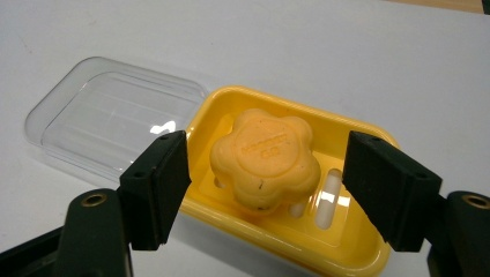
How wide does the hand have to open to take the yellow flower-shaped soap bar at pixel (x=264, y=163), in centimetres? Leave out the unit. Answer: 5.8
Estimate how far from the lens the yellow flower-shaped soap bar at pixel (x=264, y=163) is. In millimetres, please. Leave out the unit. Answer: 135
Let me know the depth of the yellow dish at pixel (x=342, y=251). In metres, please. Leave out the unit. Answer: 0.142
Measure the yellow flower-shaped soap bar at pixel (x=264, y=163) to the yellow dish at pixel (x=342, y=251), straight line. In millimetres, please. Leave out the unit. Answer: 69
